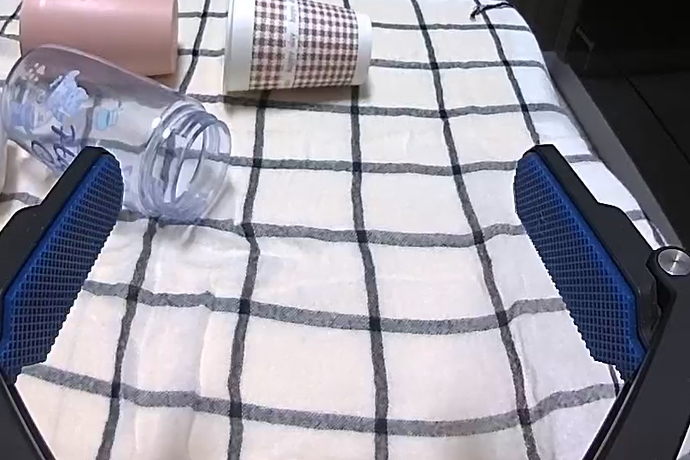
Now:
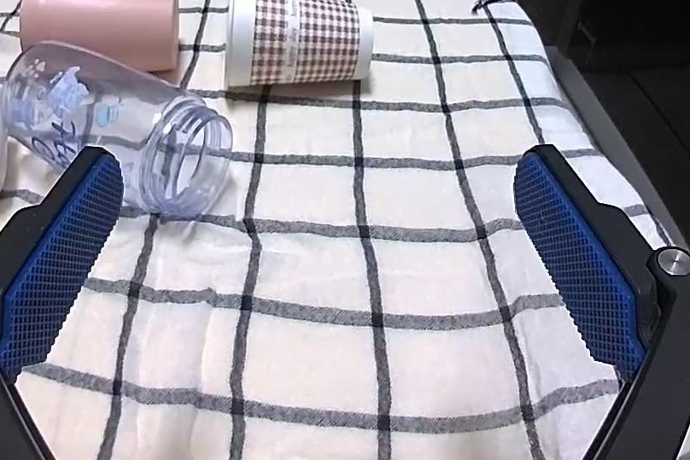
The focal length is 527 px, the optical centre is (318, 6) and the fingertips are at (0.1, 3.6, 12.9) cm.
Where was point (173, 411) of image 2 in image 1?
[171, 413]
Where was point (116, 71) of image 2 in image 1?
[115, 75]
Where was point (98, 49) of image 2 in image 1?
[97, 53]
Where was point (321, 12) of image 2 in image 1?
[320, 17]
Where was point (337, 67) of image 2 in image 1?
[336, 73]
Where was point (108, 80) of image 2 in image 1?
[108, 84]
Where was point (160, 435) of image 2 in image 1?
[158, 437]
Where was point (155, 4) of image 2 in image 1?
[154, 9]
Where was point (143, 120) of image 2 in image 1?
[142, 124]
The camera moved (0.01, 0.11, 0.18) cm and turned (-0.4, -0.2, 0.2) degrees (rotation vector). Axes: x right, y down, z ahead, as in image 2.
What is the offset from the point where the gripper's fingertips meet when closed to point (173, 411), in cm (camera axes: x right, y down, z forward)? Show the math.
In image 1: (171, 413)
Lens distortion: too large to triangulate
Depth: about 16.1 cm
Right of the camera: about -5.9 cm
Down from the camera: about 16.4 cm
From the fingertips = (right, down, depth) - fingertips = (-5.9, 16.4, 16.1) - (0.1, 3.6, 12.9) = (-6.0, 12.8, 3.2) cm
Between the fingers? no
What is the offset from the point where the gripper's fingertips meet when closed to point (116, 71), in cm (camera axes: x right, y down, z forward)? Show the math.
In image 1: (115, 75)
Lens distortion: small
With the camera's turn undone = (115, 75) rotated by (0.4, 0.2, -0.2) degrees = (118, 72)
Disparity in x = 118 - 116 = 2 px, too small to triangulate
Depth: about 25.8 cm
Right of the camera: about -10.5 cm
Down from the camera: about 3.4 cm
From the fingertips = (right, down, depth) - fingertips = (-10.5, 3.4, 25.8) - (0.1, 3.6, 12.9) = (-10.6, -0.2, 12.9) cm
Between the fingers? no
